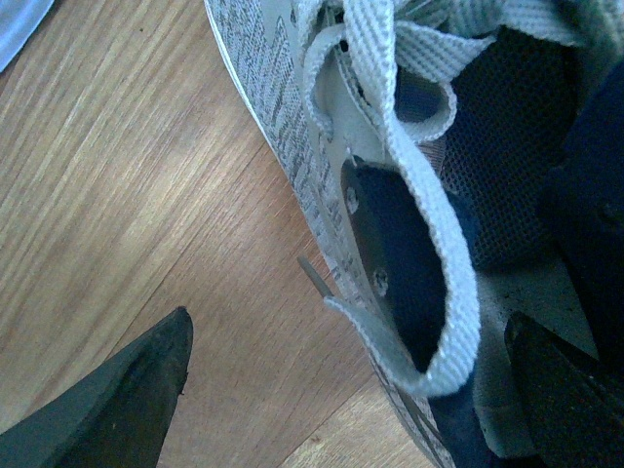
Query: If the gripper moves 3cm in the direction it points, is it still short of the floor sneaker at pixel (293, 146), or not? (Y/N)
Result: N
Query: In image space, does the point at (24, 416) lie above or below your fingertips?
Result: below
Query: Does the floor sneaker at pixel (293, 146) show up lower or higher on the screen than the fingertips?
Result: higher
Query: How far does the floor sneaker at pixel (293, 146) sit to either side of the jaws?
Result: 0.5in left
